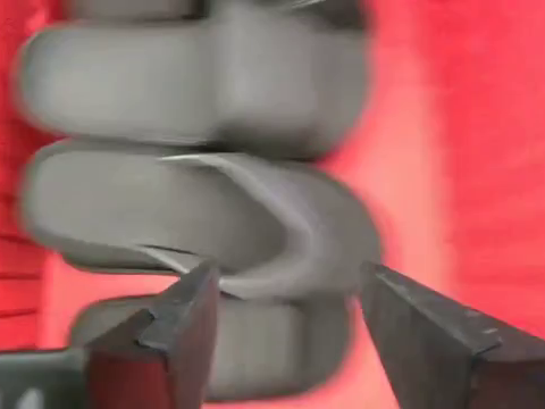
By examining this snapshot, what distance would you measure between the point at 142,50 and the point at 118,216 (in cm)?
12.6

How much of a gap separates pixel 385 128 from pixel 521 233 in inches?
6.26

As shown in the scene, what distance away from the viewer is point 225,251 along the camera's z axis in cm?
28.3

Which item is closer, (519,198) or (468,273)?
(519,198)

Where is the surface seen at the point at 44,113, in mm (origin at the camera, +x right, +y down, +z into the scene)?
(-166, -66, 259)

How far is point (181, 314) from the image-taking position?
69 millimetres

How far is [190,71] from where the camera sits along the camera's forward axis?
0.275 meters

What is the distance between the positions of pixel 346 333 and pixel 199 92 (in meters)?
0.230

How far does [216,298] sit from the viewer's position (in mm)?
95

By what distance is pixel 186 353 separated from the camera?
70 mm

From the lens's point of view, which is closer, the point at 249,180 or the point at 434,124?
the point at 249,180

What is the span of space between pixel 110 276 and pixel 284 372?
174 mm

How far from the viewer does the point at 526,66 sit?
25.2 centimetres

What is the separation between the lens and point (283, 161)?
0.300 meters

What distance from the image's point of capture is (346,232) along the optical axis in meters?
0.312

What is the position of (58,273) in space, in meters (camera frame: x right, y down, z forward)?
(-0.198, 0.064, 0.329)
